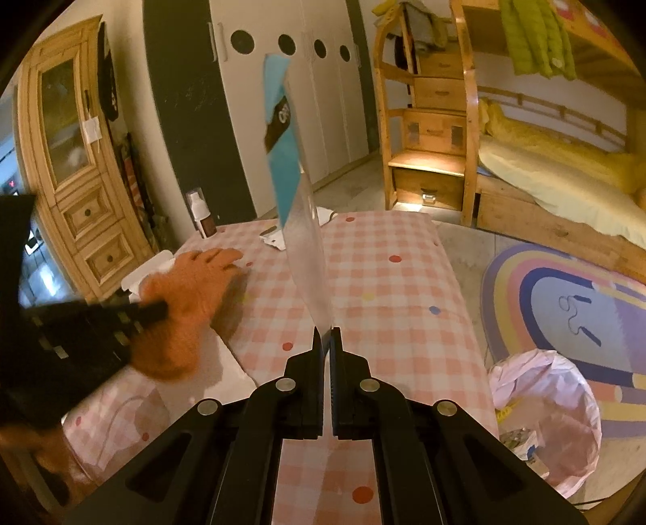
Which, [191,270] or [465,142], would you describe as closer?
[191,270]

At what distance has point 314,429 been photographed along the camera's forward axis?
64 mm

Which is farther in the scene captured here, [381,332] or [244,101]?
[244,101]

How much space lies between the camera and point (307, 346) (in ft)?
0.688

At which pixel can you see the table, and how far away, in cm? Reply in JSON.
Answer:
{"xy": [384, 291], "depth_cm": 25.1}

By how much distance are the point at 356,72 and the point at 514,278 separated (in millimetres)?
2122

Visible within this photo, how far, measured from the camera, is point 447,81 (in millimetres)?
1171

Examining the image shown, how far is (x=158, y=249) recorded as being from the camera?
1.158m

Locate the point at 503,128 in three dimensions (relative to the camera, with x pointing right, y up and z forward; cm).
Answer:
(132.8, 109.7, 126.6)

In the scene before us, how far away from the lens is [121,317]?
0.390 ft

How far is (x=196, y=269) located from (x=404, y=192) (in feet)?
4.392

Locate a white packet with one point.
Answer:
[323, 216]

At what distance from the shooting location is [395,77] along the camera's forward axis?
1028 millimetres

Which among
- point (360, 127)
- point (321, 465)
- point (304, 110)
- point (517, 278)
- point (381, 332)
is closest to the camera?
point (321, 465)

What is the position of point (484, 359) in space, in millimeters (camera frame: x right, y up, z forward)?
(444, -237, 565)

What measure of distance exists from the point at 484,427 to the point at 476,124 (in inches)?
44.83

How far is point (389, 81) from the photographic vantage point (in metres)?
1.900

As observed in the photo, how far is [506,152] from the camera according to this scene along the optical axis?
0.864m

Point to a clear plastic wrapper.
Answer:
(301, 218)

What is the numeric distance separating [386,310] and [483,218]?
3.632ft

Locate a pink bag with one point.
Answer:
(545, 404)

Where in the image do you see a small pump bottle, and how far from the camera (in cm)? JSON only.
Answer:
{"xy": [204, 218], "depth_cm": 40.1}
